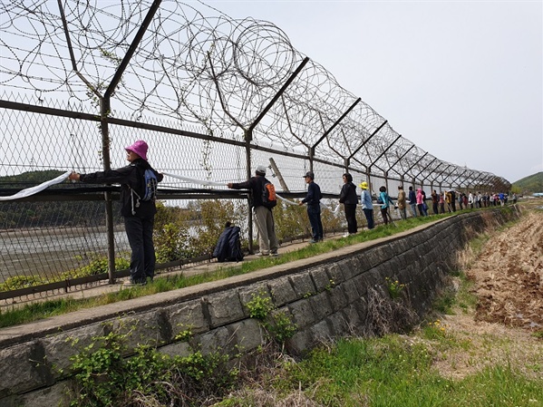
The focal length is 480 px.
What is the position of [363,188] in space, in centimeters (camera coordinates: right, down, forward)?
(227, -36, 1177)

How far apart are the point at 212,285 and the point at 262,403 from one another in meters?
1.07

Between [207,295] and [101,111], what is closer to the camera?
[207,295]

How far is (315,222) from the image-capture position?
902 centimetres

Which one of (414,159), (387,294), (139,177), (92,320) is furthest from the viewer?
(414,159)

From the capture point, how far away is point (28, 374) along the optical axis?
258 cm

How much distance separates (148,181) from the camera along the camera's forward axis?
15.7 ft

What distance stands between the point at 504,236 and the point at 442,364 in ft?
49.2

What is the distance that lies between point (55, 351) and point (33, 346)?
0.12 meters

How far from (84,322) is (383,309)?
3.95 m

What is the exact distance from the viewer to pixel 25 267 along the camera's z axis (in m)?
4.30

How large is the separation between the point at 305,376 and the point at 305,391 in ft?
0.99

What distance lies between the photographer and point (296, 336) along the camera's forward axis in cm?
435

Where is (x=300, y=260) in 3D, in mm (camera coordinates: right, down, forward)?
(337, 663, 5574)

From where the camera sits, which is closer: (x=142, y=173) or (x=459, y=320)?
(x=142, y=173)

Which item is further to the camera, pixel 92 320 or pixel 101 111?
pixel 101 111

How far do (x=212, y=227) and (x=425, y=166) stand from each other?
20001mm

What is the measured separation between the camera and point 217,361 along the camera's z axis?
3.44m

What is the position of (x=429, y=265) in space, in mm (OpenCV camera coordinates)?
(3262, 1275, 9927)

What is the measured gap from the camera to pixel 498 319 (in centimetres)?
753

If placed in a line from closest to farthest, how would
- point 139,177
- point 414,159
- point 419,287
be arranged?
1. point 139,177
2. point 419,287
3. point 414,159

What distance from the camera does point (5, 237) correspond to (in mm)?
4049

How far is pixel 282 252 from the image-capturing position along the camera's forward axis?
7672 mm
